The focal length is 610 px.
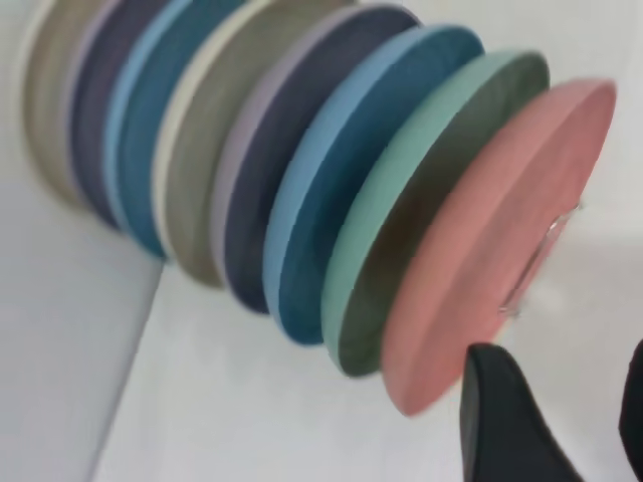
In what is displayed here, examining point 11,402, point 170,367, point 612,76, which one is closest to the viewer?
point 612,76

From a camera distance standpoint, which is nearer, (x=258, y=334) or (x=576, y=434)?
(x=576, y=434)

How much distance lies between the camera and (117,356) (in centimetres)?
54.5

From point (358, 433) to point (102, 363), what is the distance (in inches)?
8.99

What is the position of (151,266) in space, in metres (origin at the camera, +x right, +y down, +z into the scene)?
(-0.155, 0.016, 0.541)

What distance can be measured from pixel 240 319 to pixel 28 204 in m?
0.188

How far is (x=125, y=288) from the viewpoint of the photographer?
0.523 meters

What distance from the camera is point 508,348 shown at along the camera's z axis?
43.9 centimetres

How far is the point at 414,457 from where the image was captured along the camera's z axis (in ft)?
1.536

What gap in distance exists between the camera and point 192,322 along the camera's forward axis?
54.4 centimetres

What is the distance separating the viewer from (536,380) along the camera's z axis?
433 millimetres

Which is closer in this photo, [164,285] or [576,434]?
[576,434]

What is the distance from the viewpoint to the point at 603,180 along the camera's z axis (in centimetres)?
41.0

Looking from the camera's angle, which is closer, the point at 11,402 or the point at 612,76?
the point at 612,76

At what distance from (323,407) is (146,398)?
0.579 feet

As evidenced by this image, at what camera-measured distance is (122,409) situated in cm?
57.5

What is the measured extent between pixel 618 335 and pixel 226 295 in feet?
0.996

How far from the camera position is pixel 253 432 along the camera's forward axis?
0.523 meters

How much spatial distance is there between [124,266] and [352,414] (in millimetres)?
223

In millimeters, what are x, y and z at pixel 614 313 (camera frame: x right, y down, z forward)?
(189, 43, 412)

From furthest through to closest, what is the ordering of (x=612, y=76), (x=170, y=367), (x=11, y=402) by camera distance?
(x=170, y=367) > (x=11, y=402) > (x=612, y=76)

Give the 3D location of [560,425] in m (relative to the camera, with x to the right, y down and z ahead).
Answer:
(0.159, 0.122, 0.427)

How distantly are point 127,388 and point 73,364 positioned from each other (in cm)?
7.6
